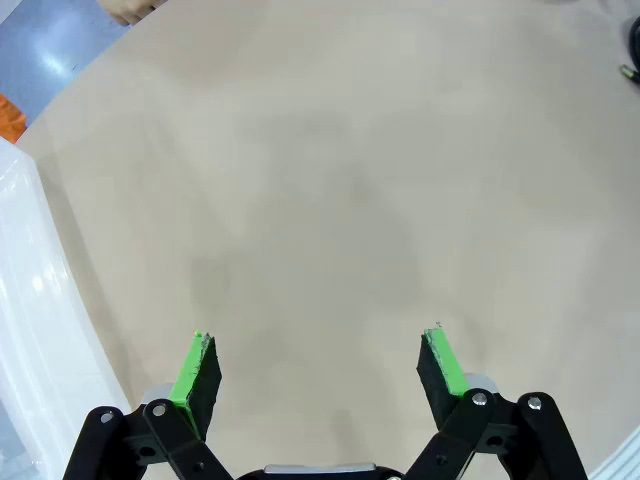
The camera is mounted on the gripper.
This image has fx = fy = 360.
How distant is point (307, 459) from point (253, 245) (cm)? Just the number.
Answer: 16.1
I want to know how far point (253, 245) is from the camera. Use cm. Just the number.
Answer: 25.2
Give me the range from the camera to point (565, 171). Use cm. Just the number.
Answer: 23.0
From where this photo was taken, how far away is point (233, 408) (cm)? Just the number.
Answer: 24.1
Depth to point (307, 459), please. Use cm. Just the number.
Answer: 23.1
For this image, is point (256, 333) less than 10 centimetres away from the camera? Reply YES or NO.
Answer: NO
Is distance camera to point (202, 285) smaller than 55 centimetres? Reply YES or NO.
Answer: YES
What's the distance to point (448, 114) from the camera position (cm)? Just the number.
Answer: 24.5
